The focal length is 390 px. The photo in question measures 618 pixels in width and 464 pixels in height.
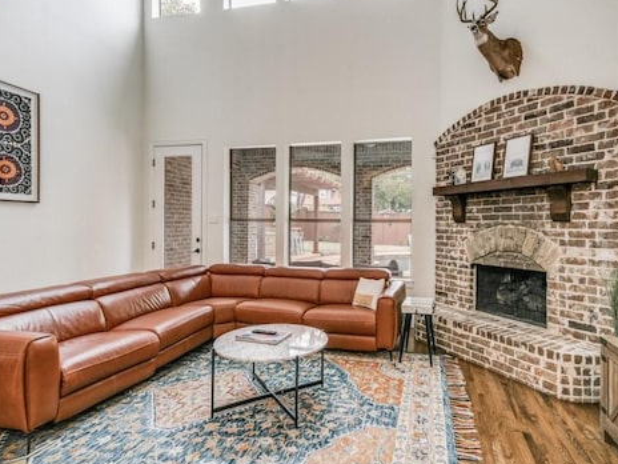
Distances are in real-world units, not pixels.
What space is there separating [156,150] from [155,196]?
0.65 metres

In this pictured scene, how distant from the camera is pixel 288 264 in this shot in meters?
5.15

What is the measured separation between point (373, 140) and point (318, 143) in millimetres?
705

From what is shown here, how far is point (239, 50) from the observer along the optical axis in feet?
17.1

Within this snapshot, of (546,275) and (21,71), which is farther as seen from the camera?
(21,71)

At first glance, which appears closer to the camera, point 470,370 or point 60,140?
point 470,370

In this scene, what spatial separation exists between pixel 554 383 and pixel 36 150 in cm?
510

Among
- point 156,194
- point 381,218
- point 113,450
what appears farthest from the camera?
point 156,194

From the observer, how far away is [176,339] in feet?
11.5

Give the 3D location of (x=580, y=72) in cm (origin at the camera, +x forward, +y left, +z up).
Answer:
(300, -227, 133)

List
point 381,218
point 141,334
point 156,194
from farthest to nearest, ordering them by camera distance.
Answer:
point 156,194 > point 381,218 > point 141,334

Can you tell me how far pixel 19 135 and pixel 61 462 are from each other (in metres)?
3.15

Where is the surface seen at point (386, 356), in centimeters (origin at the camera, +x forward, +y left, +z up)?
(358, -74, -116)

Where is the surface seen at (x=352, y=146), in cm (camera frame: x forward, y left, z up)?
(474, -56, 106)

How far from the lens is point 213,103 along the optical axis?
534cm

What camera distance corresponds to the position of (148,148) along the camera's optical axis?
566cm

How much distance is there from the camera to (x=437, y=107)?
432cm

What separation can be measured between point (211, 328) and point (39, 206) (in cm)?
213

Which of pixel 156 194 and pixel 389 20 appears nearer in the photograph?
pixel 389 20

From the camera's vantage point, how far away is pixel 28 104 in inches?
162

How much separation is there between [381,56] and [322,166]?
149cm

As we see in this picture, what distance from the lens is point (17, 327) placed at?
2.82 metres

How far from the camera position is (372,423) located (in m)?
2.42
